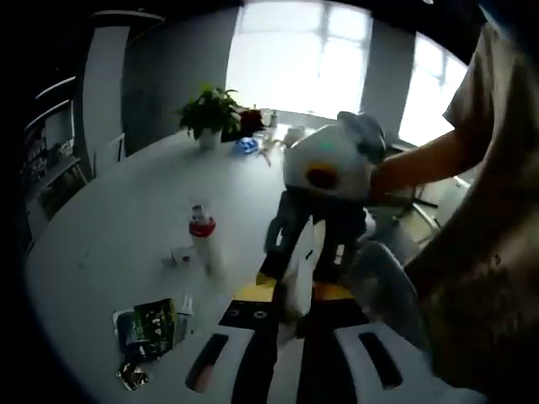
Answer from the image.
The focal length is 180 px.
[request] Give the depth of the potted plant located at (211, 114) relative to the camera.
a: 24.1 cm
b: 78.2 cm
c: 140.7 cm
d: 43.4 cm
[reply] b
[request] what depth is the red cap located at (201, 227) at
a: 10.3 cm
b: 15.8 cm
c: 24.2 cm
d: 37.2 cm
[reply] c
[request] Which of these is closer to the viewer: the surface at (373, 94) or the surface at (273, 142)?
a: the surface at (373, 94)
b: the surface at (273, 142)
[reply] b
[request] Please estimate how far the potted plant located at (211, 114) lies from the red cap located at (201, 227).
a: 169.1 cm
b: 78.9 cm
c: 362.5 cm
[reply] b
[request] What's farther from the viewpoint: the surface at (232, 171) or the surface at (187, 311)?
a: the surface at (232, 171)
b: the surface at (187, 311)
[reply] a
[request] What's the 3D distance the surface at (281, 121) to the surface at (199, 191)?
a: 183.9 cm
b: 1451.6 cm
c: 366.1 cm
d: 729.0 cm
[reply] a
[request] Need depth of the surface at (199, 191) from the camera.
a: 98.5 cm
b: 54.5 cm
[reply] b
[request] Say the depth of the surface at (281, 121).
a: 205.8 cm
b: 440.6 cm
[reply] a
